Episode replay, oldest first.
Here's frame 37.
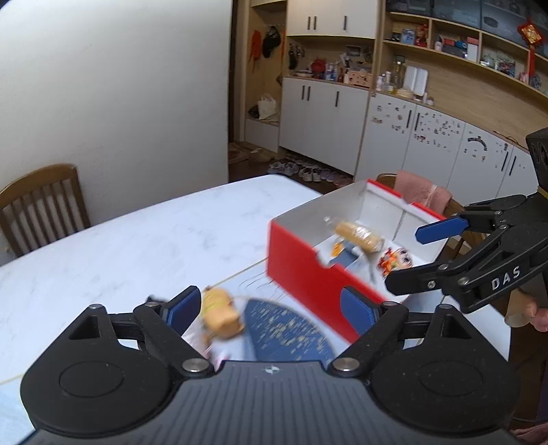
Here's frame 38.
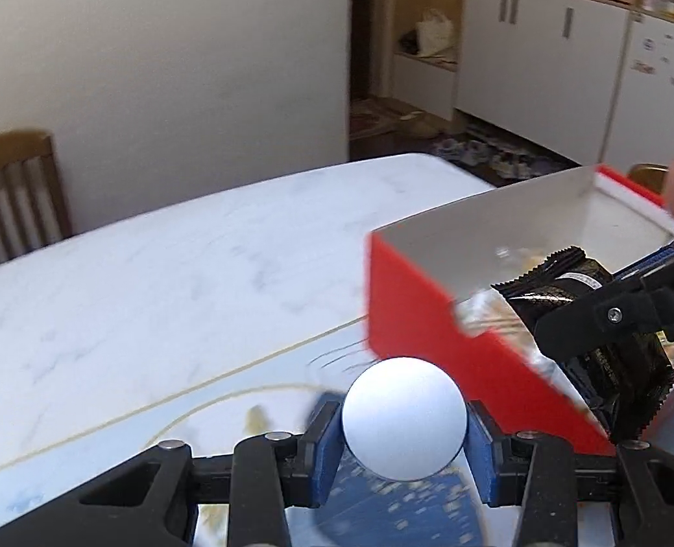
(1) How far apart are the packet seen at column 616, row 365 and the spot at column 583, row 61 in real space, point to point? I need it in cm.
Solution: 216 centimetres
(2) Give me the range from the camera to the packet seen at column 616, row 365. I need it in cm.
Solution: 15 centimetres
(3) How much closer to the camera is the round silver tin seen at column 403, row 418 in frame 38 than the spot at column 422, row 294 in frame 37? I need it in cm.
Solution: 26 centimetres
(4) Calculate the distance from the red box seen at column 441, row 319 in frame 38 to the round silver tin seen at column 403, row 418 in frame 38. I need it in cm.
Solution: 14 centimetres
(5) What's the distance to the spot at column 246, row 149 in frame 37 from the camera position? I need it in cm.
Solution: 303 centimetres
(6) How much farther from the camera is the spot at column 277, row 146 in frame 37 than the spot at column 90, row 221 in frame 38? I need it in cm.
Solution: 167 centimetres
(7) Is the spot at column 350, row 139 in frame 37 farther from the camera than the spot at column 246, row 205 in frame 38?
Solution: Yes
